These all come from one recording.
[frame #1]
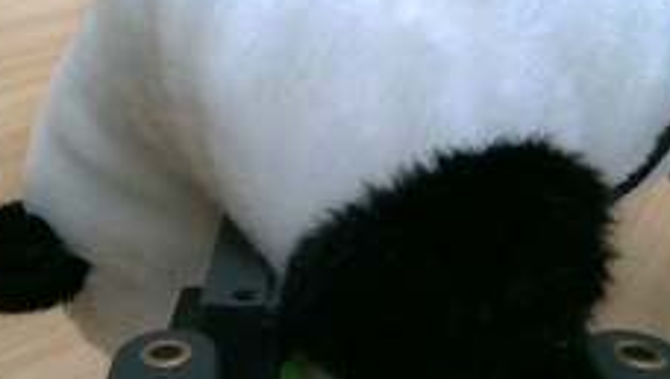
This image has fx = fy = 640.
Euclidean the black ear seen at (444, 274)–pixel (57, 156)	6.4 cm
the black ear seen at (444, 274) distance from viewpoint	7.9 cm
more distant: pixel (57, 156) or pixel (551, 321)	Pixel (57, 156)
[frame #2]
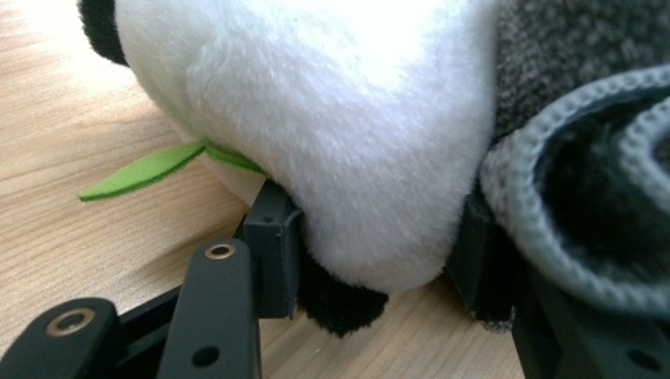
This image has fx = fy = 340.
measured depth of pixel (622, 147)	6.3 cm
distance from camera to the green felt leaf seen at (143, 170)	9.2 cm
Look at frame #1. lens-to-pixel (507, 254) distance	7.8 cm
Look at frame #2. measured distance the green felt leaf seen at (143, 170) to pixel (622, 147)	10.9 cm
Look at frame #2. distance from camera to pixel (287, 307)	8.0 cm
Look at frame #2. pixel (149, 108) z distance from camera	15.5 cm
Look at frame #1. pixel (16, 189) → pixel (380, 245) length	23.9 cm
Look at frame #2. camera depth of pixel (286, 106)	8.6 cm
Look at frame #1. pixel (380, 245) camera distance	8.0 cm
